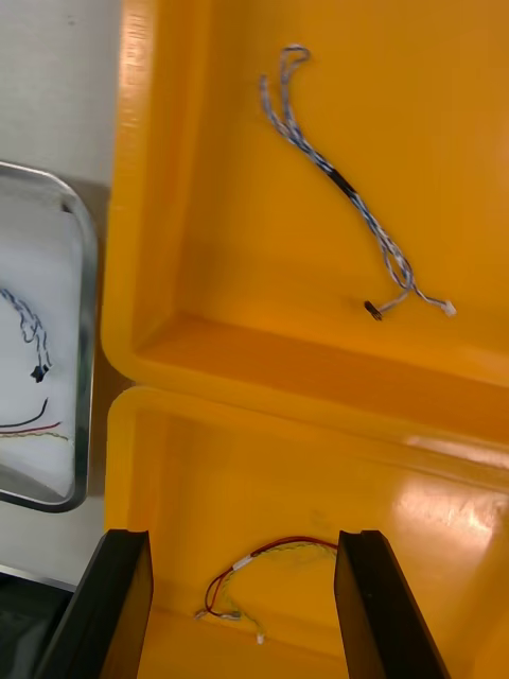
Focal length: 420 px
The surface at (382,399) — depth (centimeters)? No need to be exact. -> 23 cm.
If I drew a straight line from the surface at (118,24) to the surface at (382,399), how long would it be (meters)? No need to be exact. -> 0.25 m.
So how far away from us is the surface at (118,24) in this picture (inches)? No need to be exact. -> 9 in.
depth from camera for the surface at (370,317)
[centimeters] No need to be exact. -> 26 cm.
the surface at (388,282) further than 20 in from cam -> No.
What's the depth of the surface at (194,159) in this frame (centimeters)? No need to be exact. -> 24 cm.
